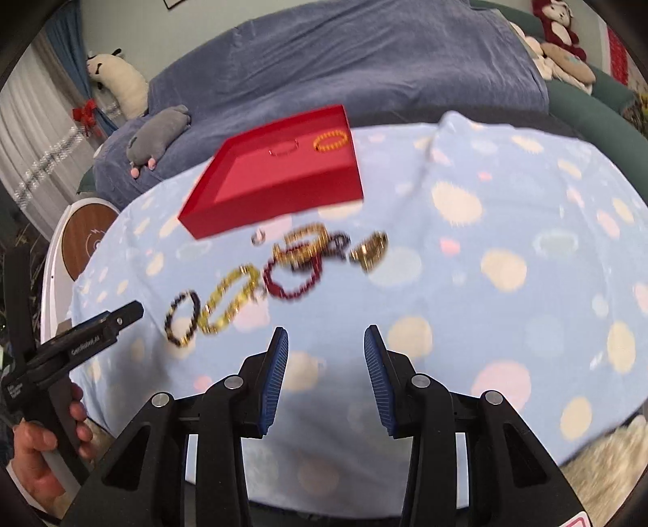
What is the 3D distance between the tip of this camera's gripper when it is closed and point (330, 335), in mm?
67

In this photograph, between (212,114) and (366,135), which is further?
(212,114)

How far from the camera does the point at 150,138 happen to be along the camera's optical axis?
87.5cm

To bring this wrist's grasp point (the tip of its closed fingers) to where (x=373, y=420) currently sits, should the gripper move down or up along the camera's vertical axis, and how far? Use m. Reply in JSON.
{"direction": "down", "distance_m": 0.064}

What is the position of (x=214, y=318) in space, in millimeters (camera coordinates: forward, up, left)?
(236, -46, 114)

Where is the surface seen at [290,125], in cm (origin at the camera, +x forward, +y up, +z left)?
(40.9, 27.6, 6.4)

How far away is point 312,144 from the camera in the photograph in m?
0.398

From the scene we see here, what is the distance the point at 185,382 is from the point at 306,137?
1.422ft

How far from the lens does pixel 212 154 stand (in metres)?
0.868

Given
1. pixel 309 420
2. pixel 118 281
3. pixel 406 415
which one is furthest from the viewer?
pixel 118 281

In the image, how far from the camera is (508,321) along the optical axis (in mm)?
155

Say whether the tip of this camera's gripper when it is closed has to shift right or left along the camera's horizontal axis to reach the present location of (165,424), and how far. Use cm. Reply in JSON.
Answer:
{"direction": "left", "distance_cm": 4.9}

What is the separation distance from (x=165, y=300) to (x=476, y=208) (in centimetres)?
38.3

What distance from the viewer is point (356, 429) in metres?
0.146

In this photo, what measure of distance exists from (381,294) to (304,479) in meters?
0.158

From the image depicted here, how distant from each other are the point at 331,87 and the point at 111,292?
0.949 meters

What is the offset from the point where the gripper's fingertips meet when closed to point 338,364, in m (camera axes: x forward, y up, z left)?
(0.050, -0.031, -0.009)

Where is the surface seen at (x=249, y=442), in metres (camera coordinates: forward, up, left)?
(0.156, -0.131, 0.059)

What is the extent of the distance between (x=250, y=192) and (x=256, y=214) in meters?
0.035

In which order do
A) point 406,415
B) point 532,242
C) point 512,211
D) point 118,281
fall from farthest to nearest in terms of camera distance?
point 118,281 > point 512,211 > point 532,242 > point 406,415

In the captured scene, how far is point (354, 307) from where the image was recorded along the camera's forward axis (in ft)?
0.666

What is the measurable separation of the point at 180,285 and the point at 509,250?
0.370m

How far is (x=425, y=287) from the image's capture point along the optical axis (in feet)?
0.635

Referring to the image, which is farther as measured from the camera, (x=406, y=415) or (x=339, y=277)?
(x=339, y=277)

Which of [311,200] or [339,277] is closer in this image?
[339,277]

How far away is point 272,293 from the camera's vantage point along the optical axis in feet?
0.763

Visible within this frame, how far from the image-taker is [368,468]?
0.418 feet
